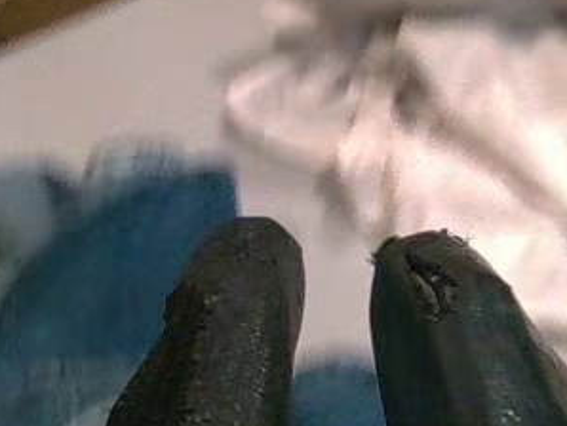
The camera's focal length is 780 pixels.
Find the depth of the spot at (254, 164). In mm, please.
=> Around 433 millimeters.
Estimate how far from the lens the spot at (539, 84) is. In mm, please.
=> Around 369 millimeters.
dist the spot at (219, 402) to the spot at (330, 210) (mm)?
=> Around 328 millimeters.
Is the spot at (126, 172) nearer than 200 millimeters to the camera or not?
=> Nope.
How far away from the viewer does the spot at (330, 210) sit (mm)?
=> Around 389 millimeters.
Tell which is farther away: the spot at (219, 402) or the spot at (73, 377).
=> The spot at (73, 377).
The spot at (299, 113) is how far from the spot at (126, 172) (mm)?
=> Around 121 millimeters.
